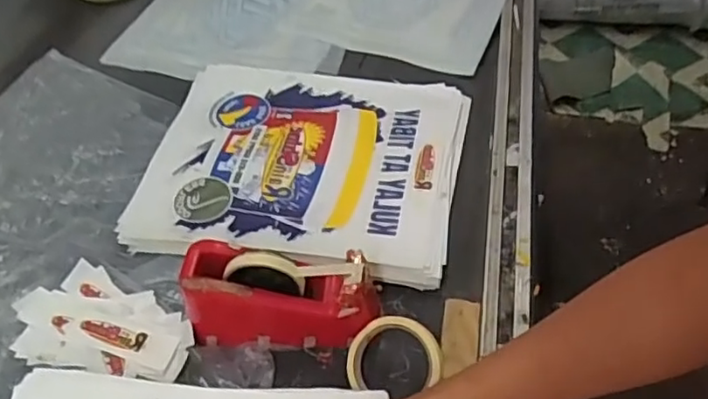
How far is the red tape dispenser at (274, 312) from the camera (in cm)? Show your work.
Opposite edges: (181, 291), (379, 297)
True span ≈ 21.0 cm
Span in pixels = √((379 - 181)² + (297 - 291)²) = 198 px
Focal length ≈ 640 px
Distance = focal length × true span / span in pixels = 640 × 21.0 / 198 = 67.9 cm
